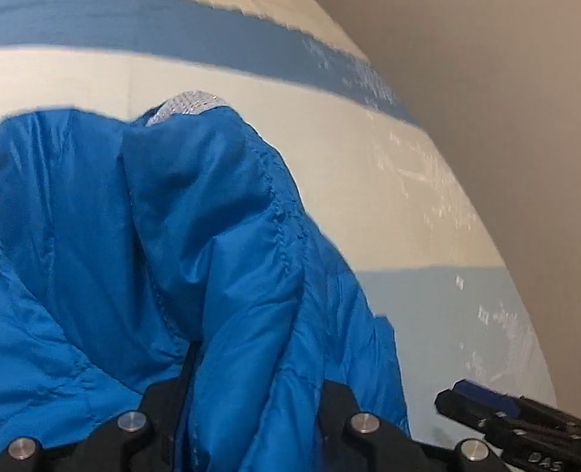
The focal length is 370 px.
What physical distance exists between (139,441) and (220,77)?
50.8cm

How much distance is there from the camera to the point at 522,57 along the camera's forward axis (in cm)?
82.8

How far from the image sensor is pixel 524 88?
83.4 centimetres

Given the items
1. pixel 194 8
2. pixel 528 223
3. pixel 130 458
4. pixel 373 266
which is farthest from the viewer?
pixel 528 223

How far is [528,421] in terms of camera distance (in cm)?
16.0

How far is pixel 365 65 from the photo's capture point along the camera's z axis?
84.5 centimetres

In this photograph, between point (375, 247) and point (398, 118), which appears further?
point (398, 118)

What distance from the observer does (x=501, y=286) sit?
55.7 cm

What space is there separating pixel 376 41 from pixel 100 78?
130.1cm

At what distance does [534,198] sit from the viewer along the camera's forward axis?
80.4 cm

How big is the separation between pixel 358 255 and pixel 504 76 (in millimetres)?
898

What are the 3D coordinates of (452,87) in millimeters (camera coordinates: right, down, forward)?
(532, -484, 1046)

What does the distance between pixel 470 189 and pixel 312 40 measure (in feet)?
1.95

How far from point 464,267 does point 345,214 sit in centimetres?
22.7

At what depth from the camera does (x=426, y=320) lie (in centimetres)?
40.7

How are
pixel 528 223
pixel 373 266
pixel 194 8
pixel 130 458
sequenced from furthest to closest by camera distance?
pixel 528 223 → pixel 194 8 → pixel 373 266 → pixel 130 458

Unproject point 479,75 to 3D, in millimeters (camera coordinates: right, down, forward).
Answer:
(599, -506, 966)

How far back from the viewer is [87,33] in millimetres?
418

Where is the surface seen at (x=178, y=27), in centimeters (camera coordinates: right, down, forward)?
(-17.7, -35.7, 53.2)

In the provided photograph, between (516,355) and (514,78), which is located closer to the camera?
(516,355)

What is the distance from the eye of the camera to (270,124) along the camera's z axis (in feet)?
1.55

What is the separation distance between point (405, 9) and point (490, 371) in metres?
1.34
